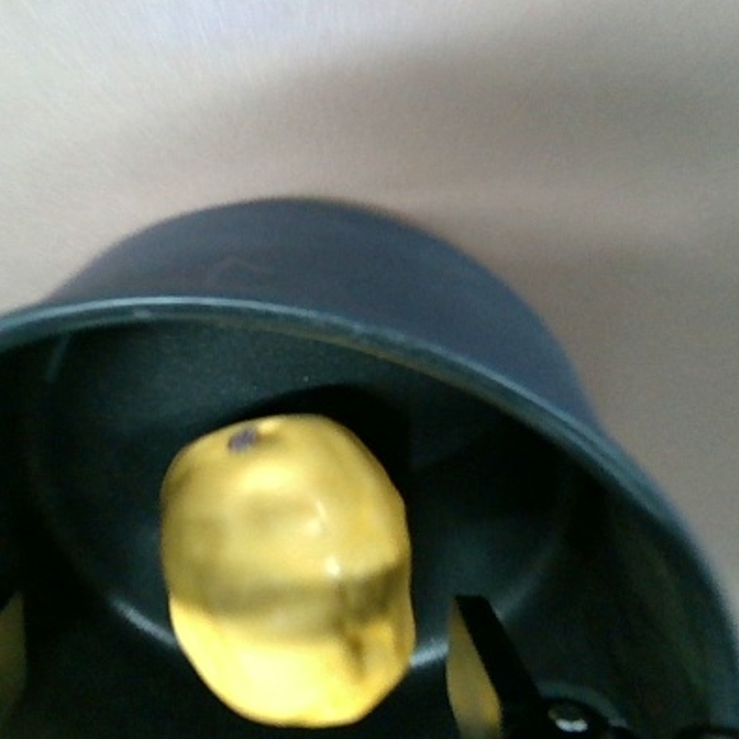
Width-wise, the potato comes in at 5.6 cm.
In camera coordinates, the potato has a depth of 15.4 cm.
